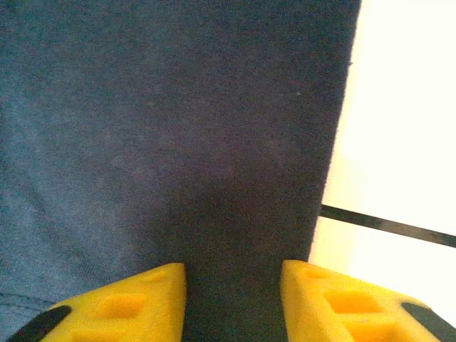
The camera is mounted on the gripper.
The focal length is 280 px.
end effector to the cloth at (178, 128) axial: 2 cm.
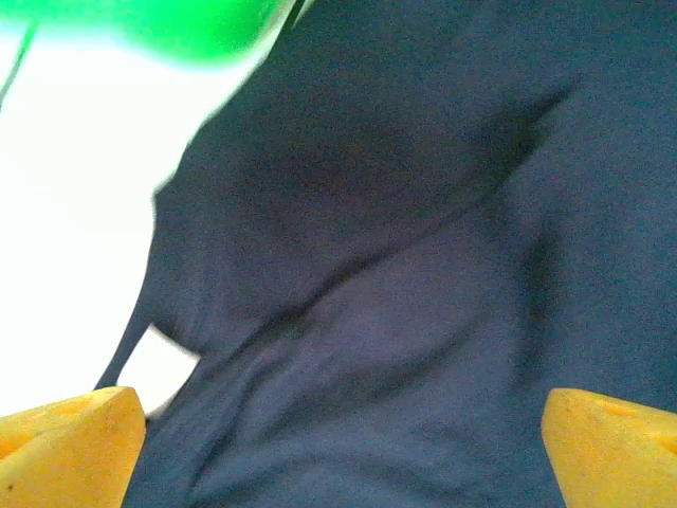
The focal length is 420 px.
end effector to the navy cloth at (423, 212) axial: 10 cm.
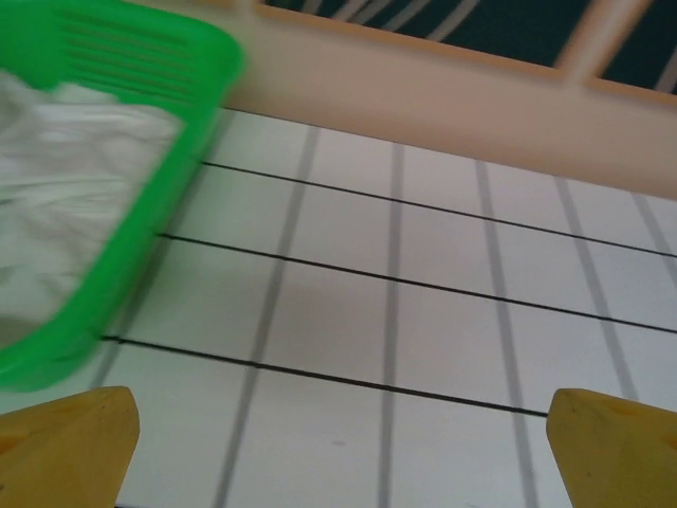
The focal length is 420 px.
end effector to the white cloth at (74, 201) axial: 23 cm.
